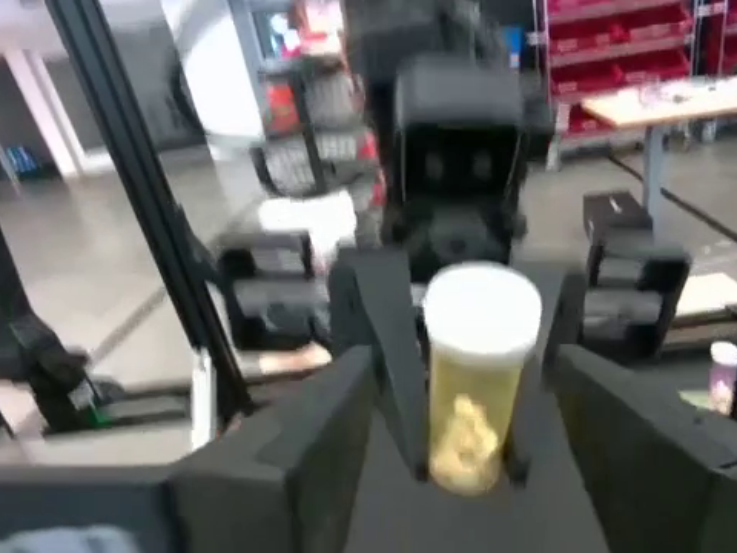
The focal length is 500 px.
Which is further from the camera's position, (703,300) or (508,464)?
(703,300)

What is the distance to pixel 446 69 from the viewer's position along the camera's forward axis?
0.19 m

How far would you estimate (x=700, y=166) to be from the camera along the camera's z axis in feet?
11.82

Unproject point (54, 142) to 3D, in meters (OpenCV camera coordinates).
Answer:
(-3.145, -1.354, 5.290)

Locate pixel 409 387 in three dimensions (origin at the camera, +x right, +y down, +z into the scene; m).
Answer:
(0.013, 0.034, 0.151)

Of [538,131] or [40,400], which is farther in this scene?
[40,400]

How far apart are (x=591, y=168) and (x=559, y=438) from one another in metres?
4.09

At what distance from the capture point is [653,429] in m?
0.07

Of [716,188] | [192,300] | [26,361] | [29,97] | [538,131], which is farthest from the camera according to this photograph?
[29,97]

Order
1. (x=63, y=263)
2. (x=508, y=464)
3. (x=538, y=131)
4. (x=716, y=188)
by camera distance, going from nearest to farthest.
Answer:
(x=508, y=464) < (x=538, y=131) < (x=716, y=188) < (x=63, y=263)

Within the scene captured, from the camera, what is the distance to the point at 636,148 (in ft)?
14.04

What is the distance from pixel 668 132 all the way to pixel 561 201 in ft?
5.22

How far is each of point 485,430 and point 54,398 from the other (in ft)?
2.45

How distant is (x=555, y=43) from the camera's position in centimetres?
384.0

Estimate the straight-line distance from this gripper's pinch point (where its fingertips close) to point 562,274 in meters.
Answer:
0.09

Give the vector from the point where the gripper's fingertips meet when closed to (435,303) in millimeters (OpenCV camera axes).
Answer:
(-5, -13, 10)

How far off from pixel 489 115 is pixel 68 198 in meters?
6.33

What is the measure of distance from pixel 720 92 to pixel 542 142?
8.958ft

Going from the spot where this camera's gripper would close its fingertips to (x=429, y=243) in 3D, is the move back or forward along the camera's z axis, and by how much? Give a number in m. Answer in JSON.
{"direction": "forward", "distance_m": 0.092}

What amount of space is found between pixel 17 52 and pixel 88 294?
295.3cm

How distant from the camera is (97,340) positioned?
9.655ft

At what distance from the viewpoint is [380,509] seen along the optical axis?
50.1cm

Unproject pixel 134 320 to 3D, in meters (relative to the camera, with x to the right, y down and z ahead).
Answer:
(-1.378, 0.260, 3.072)

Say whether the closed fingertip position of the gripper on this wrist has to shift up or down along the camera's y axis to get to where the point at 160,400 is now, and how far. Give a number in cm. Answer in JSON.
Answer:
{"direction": "down", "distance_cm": 15.9}

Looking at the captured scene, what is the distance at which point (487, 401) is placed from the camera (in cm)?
12.0

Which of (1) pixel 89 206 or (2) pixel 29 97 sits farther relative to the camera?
(1) pixel 89 206

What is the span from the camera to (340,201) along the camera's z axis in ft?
7.82
